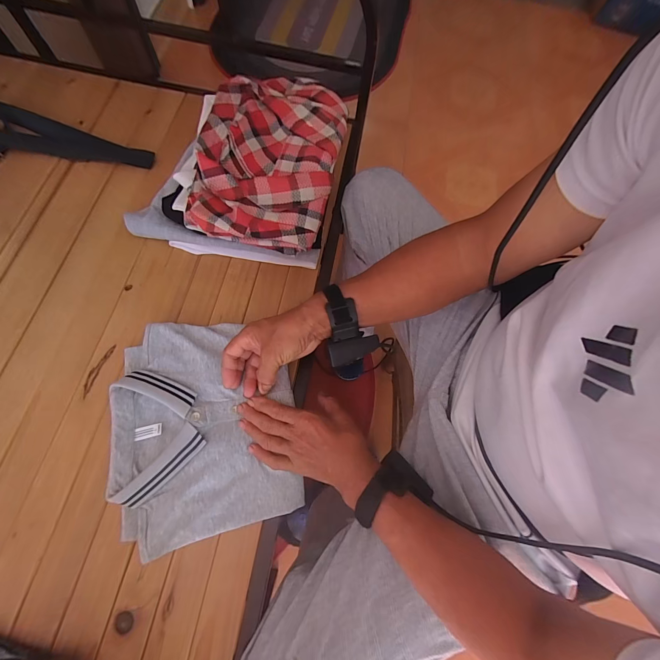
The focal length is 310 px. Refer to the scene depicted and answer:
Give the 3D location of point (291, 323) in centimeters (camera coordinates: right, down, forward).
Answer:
(-4.7, -0.8, 38.3)

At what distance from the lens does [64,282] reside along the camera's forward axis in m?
0.499

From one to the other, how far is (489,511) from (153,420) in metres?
0.433

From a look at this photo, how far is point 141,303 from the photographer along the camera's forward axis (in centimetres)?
48.0

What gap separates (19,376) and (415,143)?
4.297ft

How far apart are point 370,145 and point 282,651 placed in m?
1.303

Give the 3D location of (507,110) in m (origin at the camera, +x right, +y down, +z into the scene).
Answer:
(0.741, -0.918, 1.294)

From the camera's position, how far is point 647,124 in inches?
7.40

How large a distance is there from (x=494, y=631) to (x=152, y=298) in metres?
0.556

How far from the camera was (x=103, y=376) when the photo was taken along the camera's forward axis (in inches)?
17.42

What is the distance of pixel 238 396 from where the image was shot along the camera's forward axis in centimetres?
43.4

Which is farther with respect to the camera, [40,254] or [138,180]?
[138,180]

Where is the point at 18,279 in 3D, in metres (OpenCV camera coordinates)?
(-0.495, -0.080, 0.492)

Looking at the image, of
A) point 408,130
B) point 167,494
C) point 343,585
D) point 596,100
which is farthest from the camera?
point 408,130

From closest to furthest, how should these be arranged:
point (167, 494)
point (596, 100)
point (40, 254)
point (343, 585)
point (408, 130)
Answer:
point (596, 100), point (343, 585), point (167, 494), point (40, 254), point (408, 130)

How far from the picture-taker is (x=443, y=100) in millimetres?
1246

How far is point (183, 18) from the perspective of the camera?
1.262 metres

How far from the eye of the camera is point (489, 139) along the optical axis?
124.1 centimetres

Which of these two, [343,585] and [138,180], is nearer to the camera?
[343,585]

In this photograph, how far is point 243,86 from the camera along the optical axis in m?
0.512

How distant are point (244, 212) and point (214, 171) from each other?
0.076 metres

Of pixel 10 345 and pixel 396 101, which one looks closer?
pixel 10 345

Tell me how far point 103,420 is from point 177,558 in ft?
0.672
